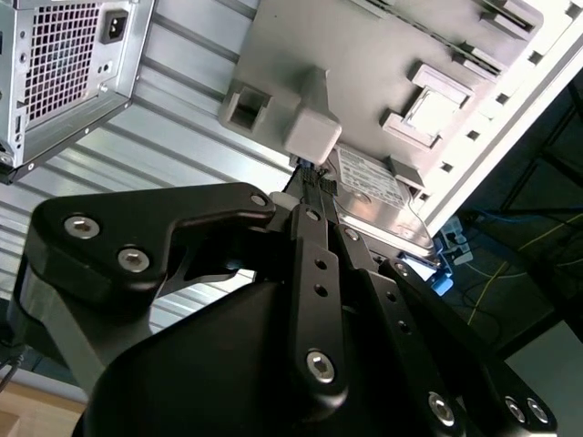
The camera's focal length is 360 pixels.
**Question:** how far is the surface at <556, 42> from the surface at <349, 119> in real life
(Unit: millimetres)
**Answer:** About 184 mm.

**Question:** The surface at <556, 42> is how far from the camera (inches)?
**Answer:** About 12.0 in.

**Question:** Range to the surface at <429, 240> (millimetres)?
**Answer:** About 262 mm.

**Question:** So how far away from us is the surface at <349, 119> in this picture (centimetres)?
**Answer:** About 34.4 cm.

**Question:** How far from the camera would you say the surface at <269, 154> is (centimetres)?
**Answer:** About 37.6 cm.

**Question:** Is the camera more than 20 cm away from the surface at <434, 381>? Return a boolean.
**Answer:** False

